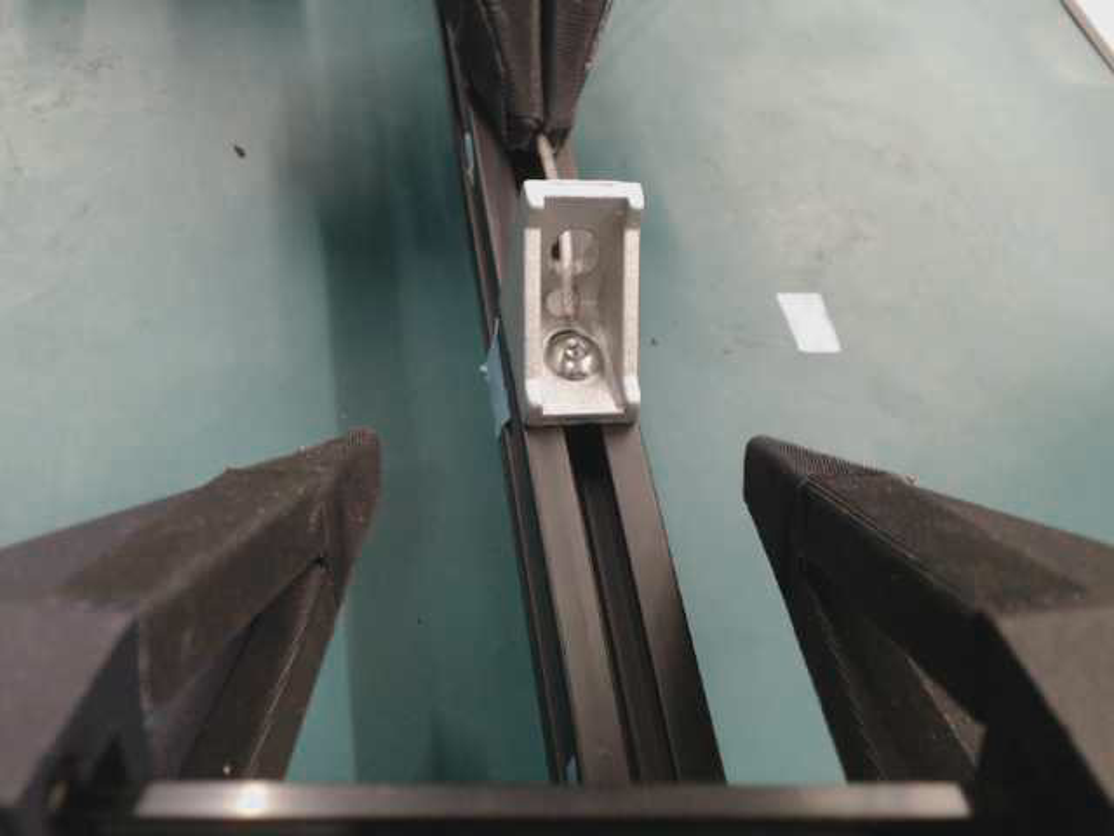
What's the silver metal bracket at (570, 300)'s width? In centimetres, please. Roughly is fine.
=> 2 cm
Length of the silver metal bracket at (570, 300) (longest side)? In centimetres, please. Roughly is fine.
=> 4 cm
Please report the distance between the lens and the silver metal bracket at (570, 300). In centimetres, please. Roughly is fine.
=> 18 cm
